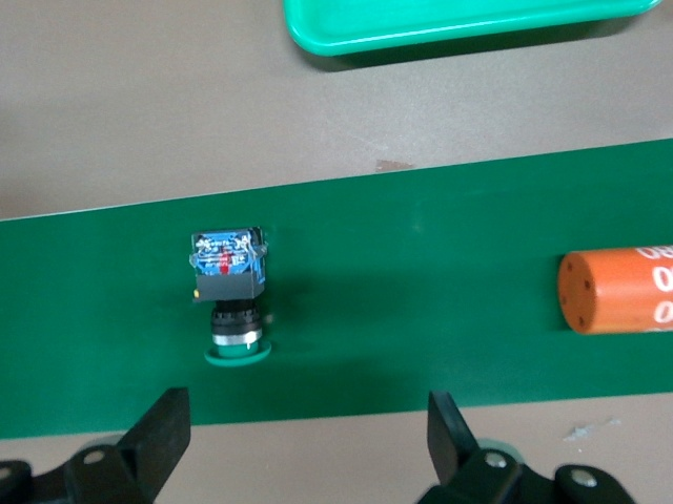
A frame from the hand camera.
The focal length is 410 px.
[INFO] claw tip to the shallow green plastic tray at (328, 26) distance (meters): 0.26
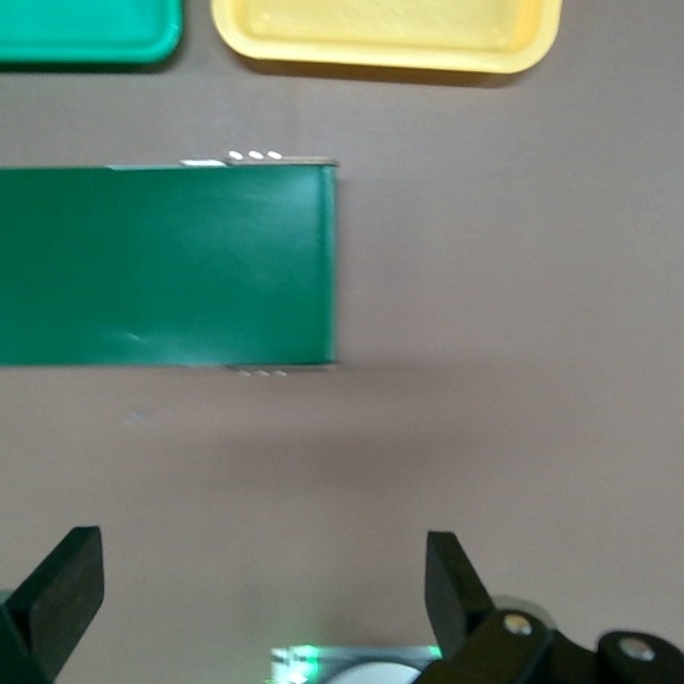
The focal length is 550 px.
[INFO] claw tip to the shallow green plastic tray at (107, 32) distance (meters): 0.45
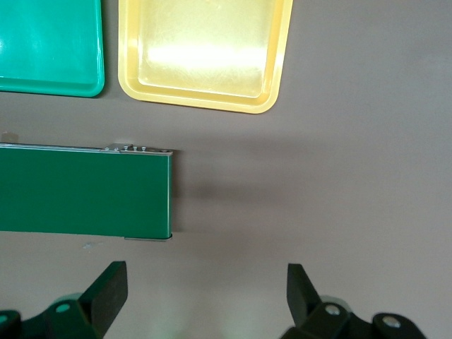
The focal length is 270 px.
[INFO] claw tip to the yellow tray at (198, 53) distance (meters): 0.40
